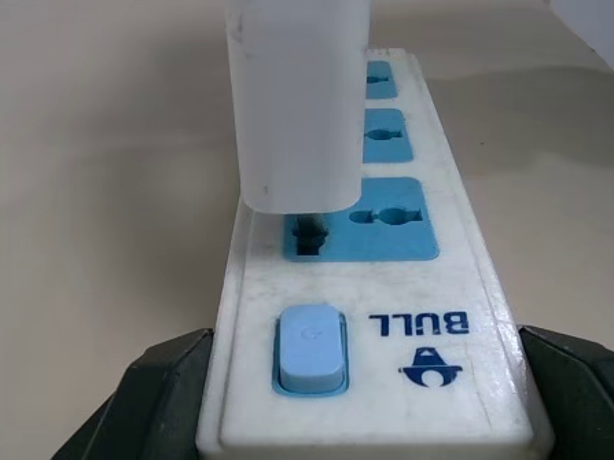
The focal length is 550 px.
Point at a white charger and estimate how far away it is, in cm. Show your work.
Position in the image: (296, 95)
Edges: (232, 95), (364, 95)
Size in the image = 364 − 232 = 132 px
Physical size ≈ 2.1 cm
Distance = focal length × physical size ÷ size in the image = 550 × 2.1 ÷ 132 = 8.8 cm
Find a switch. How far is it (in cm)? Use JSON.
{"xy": [309, 350], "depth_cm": 9.1}
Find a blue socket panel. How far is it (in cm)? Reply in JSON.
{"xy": [382, 223], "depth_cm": 12.1}
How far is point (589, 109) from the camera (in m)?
0.223
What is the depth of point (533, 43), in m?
0.272
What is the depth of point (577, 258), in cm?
15.7
